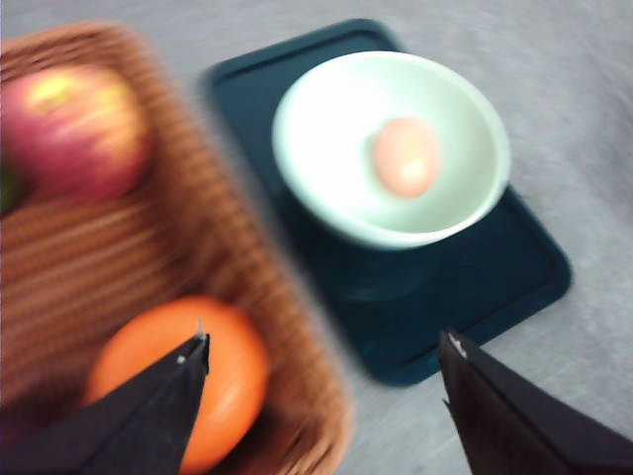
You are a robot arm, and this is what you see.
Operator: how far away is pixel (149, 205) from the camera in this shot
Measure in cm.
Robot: 29.1
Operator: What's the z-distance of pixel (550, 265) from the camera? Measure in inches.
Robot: 12.4
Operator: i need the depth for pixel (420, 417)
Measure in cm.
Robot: 26.9
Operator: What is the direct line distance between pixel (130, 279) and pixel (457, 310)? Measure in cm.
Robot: 20.6
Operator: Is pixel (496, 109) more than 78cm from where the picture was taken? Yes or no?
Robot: No.
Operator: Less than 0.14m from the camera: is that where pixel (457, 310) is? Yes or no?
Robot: No.
